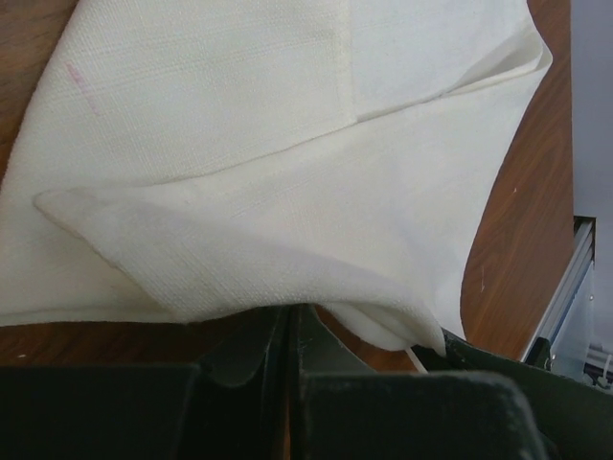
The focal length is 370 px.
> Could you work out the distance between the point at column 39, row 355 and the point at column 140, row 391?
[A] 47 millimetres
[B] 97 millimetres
B
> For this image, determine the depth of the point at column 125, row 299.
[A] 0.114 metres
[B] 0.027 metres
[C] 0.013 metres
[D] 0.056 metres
A
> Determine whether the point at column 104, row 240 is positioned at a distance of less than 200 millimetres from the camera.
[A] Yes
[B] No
A
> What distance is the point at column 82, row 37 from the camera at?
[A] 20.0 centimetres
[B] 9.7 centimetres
B
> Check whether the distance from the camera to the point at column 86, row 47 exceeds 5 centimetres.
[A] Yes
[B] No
A
